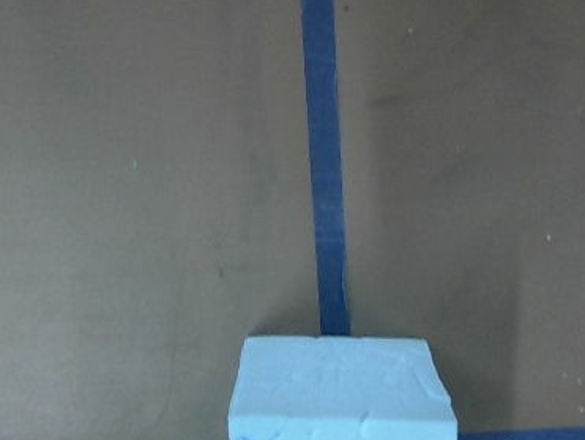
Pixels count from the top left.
* **the surface at (x=547, y=229) depth estimate (mm):** 234
* **camera-to-surface at (x=481, y=156) distance (mm):** 230
* **closer to viewer the surface at (x=119, y=333) vs the surface at (x=331, y=428):** surface at (x=331, y=428)
* **depth to the surface at (x=577, y=144) (mm):** 228
* **the surface at (x=481, y=317) distance to camera (mm):** 242
* **3D distance between the surface at (x=577, y=144) and the surface at (x=547, y=229) (mm):** 29
